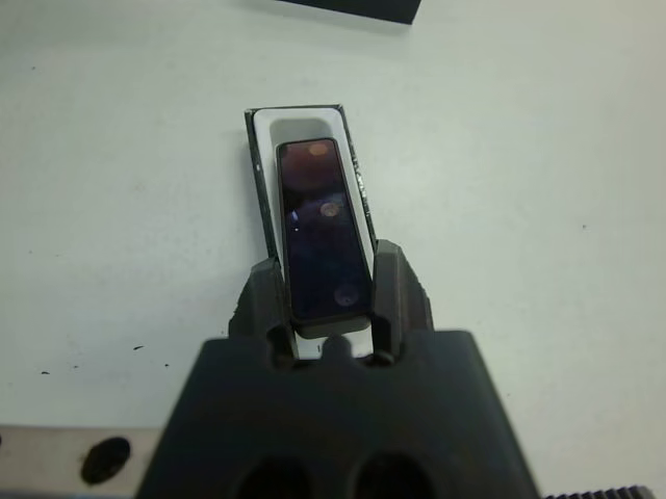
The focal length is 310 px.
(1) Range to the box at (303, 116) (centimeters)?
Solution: 15.1
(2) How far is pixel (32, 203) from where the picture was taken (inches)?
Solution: 5.6
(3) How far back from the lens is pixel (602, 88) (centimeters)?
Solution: 22.5
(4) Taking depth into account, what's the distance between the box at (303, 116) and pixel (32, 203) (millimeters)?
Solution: 134
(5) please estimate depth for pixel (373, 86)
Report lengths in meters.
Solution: 0.191
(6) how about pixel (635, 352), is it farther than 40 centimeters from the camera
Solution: Nope
